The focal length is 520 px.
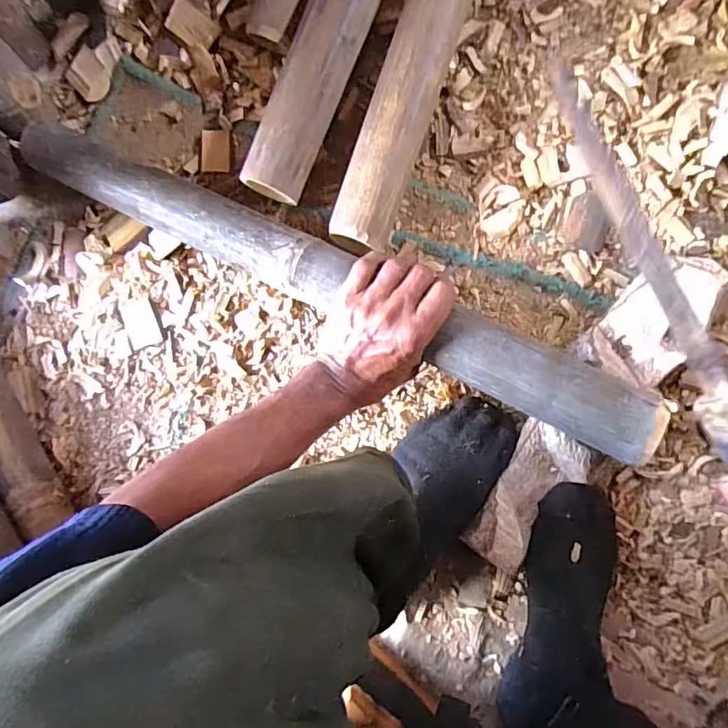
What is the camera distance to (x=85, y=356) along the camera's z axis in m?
0.574

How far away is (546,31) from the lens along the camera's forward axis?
20.50 inches

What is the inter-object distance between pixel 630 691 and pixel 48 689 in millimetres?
557

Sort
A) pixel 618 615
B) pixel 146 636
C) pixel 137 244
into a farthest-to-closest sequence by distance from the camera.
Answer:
pixel 137 244 → pixel 618 615 → pixel 146 636

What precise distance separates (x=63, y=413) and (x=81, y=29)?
0.437m

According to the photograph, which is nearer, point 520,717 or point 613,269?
point 520,717

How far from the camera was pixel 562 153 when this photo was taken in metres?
0.516

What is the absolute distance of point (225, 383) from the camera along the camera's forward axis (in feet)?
1.825

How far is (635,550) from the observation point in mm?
502

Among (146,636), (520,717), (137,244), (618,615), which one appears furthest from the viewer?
(137,244)

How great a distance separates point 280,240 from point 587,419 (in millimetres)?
309

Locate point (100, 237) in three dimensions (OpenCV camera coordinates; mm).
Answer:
(-290, -139, 570)

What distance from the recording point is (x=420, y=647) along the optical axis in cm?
53.1

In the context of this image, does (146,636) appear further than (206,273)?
No

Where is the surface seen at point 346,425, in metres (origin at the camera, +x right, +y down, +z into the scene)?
(-0.019, 0.065, 0.546)

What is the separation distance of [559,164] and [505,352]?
220mm

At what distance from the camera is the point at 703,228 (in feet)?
1.613

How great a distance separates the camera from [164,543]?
162mm

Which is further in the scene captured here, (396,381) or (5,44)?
(5,44)

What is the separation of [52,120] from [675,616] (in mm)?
824

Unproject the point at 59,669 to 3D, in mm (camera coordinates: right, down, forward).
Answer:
(-69, 69, 117)

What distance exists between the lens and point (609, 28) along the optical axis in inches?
20.29

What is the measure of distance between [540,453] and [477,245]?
0.701 ft
